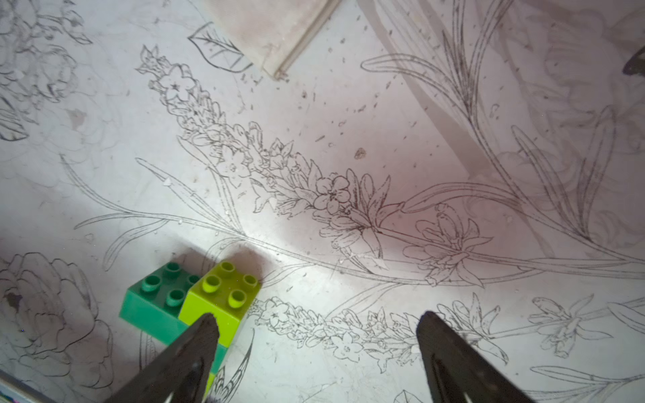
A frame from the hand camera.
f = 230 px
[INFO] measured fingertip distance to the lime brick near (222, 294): 0.06 m
